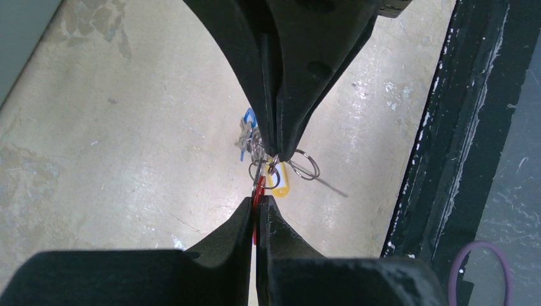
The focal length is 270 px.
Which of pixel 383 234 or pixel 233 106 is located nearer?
pixel 233 106

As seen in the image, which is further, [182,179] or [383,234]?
[383,234]

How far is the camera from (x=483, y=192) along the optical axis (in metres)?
0.353

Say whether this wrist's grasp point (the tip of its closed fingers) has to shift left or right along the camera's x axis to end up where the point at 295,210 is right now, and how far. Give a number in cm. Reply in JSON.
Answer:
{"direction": "right", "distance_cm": 3.4}

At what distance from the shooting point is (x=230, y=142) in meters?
0.332

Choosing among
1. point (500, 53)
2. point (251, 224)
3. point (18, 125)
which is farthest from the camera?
point (500, 53)

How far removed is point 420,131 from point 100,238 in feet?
1.371

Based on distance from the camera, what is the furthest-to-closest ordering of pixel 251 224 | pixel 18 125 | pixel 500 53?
pixel 500 53, pixel 18 125, pixel 251 224

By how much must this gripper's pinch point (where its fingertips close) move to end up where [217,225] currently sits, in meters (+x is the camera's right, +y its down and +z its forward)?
(-0.062, 0.062, 0.188)

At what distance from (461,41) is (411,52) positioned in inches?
2.61

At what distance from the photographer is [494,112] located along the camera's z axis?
1.143 ft

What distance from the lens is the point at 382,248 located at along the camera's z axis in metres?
0.356

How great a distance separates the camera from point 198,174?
1.087ft

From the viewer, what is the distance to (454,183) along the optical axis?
350 mm

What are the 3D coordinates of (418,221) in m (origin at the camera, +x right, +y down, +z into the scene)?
(0.186, 0.086, 0.352)

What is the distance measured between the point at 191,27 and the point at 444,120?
0.335 m

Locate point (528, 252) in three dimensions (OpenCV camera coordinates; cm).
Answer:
(33.8, 13.0, 36.2)

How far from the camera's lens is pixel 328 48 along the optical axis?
0.226 feet

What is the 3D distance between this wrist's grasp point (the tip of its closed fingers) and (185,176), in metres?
0.207

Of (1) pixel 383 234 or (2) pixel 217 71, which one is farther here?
(1) pixel 383 234

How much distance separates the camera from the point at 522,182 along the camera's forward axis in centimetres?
35.6

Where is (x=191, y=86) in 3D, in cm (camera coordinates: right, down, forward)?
(-10.0, -8.2, 32.5)

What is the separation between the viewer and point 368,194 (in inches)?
13.75

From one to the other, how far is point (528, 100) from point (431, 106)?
0.420 feet

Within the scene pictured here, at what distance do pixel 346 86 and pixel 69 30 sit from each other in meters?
0.331

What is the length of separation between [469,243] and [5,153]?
56.7 centimetres

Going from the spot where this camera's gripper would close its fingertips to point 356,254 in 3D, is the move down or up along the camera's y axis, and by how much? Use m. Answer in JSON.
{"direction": "down", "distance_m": 0.104}
